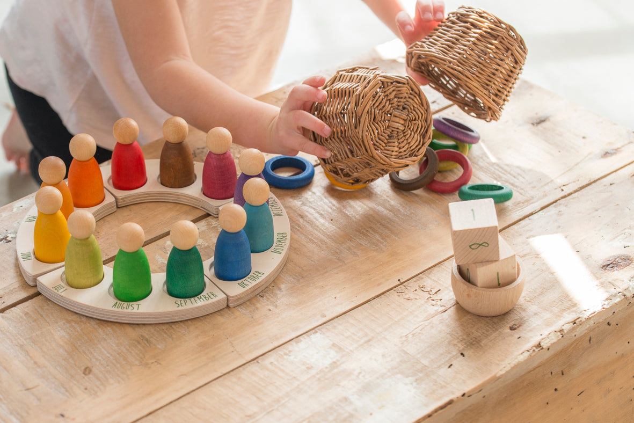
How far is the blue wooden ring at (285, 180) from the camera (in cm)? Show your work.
Endpoints: (262, 172), (314, 172)
Actual span: about 4.3 cm
Apparent span = 314 - 262 = 52 px
Focal length: about 1460 px
Depth = focal length * actual span / apparent span = 1460 * 4.3 / 52 = 120.7 cm
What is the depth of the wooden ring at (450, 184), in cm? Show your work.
Endpoints: (419, 171), (472, 171)
Actual span: about 4.4 cm
Apparent span = 472 - 419 = 53 px
Depth = focal length * actual span / apparent span = 1460 * 4.4 / 53 = 121.2 cm
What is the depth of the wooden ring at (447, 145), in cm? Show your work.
Endpoints: (428, 144), (471, 144)
Actual span: about 3.7 cm
Apparent span = 471 - 428 = 43 px
Depth = focal length * actual span / apparent span = 1460 * 3.7 / 43 = 125.6 cm
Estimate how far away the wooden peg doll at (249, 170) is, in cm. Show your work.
Endpoints: (250, 148), (242, 206)
Actual span: about 4.4 cm
Apparent span = sqrt((250 - 242)^2 + (206 - 148)^2) = 59 px
Depth = focal length * actual span / apparent span = 1460 * 4.4 / 59 = 108.9 cm
